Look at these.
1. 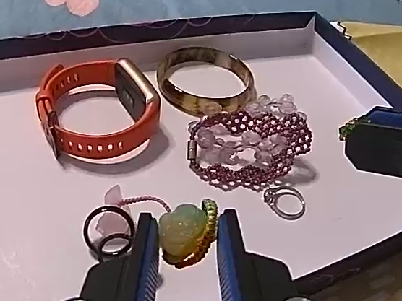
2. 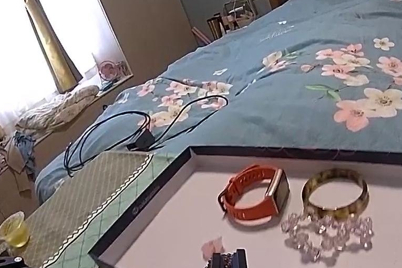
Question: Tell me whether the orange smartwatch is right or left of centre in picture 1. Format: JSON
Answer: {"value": "left"}

